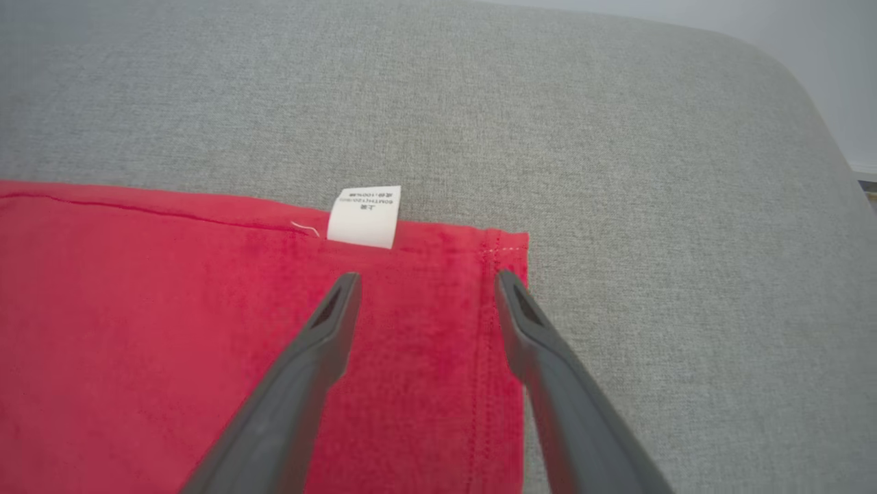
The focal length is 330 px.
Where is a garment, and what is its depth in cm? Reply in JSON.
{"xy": [166, 285], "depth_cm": 13.3}
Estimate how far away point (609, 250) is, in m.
0.16
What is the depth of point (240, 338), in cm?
12.9
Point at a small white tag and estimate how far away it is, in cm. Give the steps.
Location: (364, 217)
Endpoints: (332, 209), (396, 217)
Size in the image = √((396 − 332)² + (217 − 209)²) = 64 px
True size ≈ 2.8 cm
Distance = focal length × true size / size in the image = 330 × 2.8 / 64 = 14.4 cm
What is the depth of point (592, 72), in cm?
20.7
